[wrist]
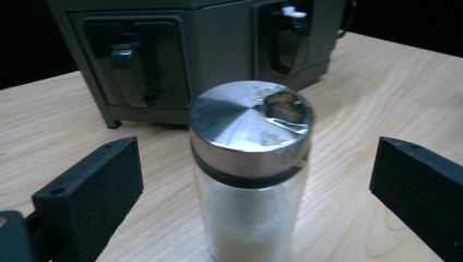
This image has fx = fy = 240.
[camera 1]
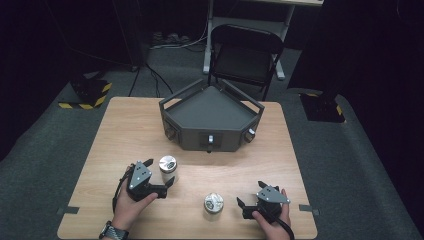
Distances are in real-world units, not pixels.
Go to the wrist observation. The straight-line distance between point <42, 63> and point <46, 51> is 10cm.
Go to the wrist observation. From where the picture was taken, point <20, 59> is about 174cm away.
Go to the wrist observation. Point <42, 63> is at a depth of 182cm.
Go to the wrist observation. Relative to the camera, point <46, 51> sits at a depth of 179cm.
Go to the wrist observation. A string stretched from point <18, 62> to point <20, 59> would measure 3cm.
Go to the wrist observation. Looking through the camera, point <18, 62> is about 175cm away.
